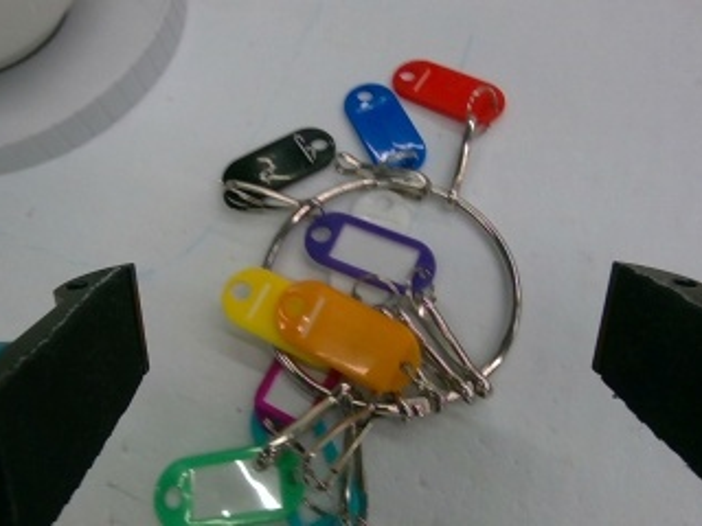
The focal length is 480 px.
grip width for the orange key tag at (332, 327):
2cm.
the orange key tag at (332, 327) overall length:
5cm.
